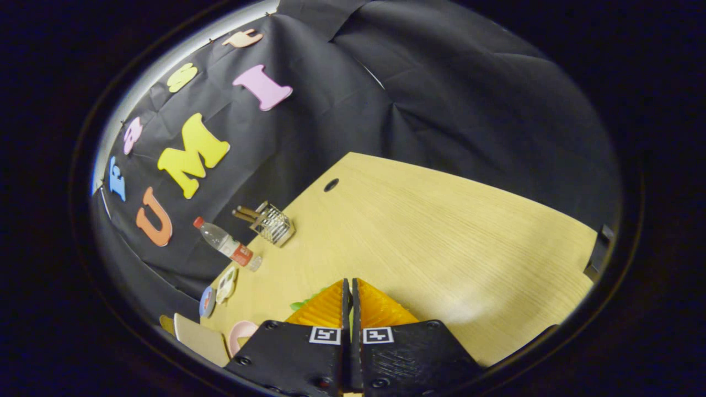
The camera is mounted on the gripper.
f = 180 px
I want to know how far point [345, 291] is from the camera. 11.6 cm
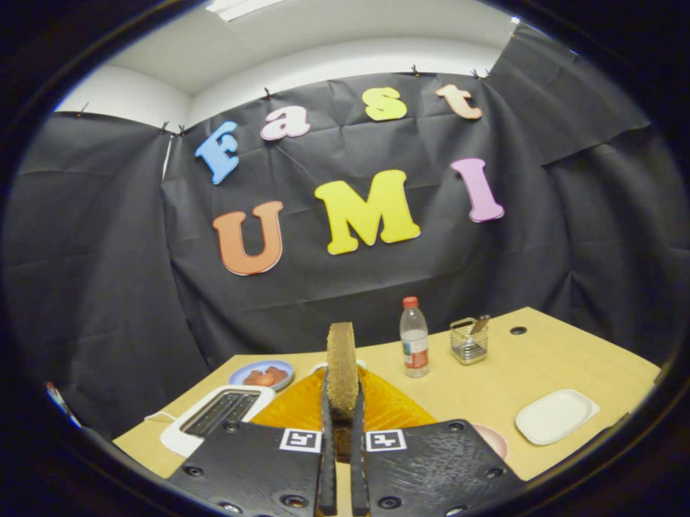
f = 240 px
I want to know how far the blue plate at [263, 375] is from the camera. 57.8 cm
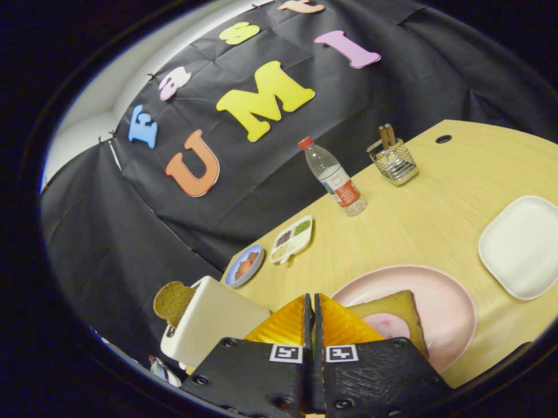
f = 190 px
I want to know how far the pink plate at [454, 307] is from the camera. 9.5 cm
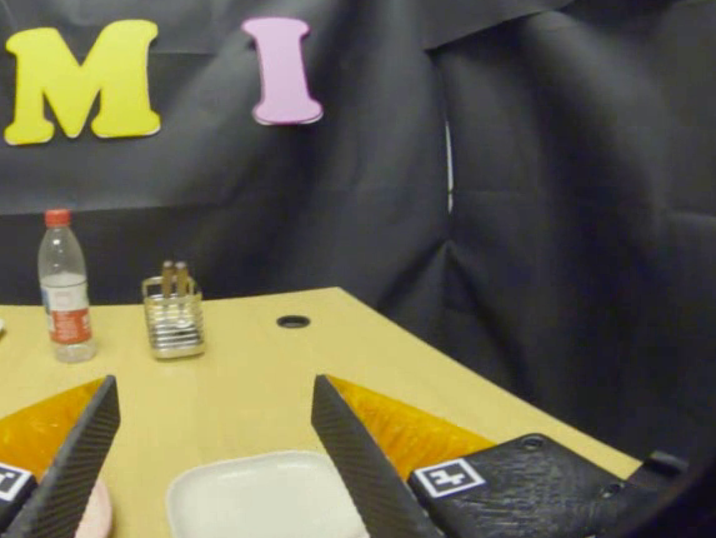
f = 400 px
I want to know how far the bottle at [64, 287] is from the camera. 40.2 cm
